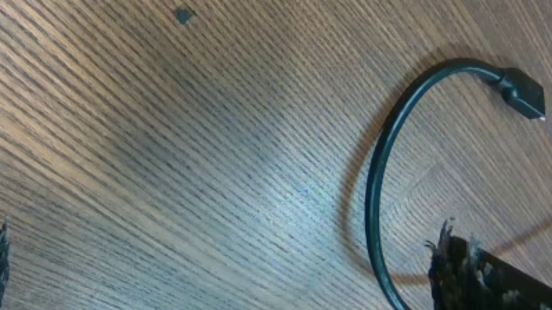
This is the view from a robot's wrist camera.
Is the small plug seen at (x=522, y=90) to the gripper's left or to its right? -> right
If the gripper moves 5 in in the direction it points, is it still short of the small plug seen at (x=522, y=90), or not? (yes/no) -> no
